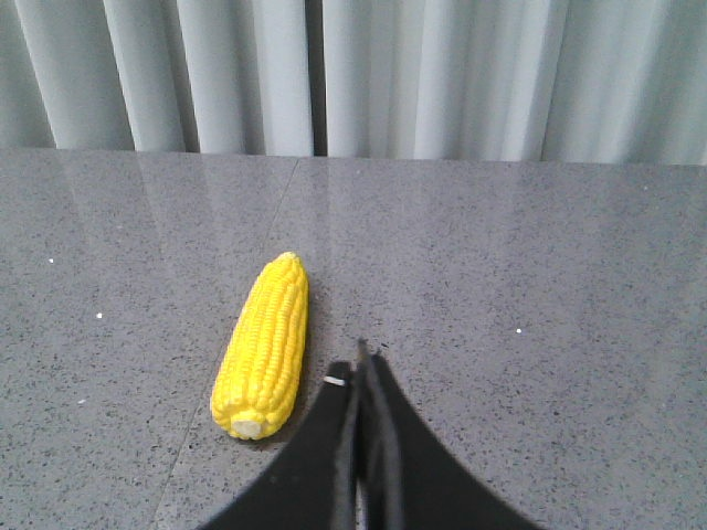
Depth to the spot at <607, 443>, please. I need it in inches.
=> 13 inches
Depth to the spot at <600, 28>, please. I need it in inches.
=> 25 inches
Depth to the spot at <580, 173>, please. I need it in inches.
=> 27 inches
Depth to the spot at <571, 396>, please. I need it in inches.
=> 15 inches
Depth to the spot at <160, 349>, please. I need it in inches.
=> 16 inches
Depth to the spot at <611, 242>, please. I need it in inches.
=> 21 inches
